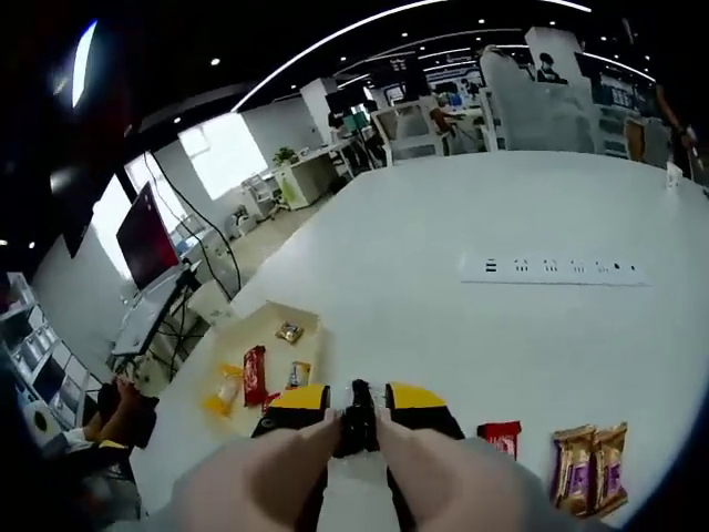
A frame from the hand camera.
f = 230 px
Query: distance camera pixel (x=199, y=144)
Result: About 132.3 in from the camera.
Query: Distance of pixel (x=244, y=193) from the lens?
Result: Its depth is about 155.3 in.
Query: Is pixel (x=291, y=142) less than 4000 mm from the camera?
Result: No
